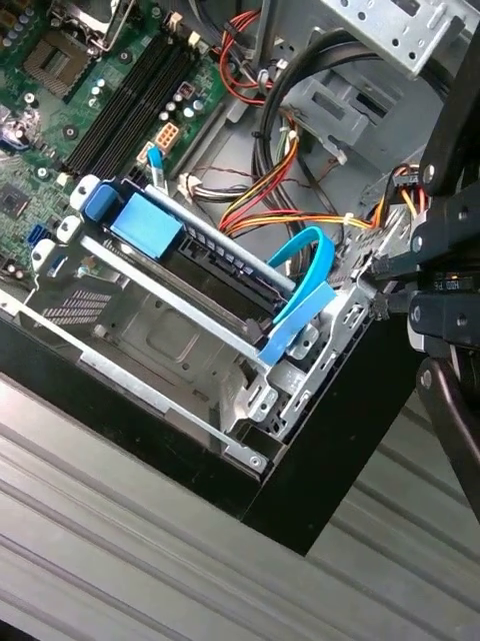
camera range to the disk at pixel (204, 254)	19.4 centimetres
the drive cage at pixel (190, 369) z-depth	34.7 centimetres
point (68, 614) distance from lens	34.5 centimetres
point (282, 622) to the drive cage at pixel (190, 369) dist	25.3 centimetres
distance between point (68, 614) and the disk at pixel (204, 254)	35.5 centimetres
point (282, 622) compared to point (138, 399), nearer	Point (138, 399)
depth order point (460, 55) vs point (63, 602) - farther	Point (63, 602)
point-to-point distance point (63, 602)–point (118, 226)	34.8 centimetres
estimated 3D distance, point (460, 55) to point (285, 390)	19.6 centimetres
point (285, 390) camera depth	19.6 centimetres
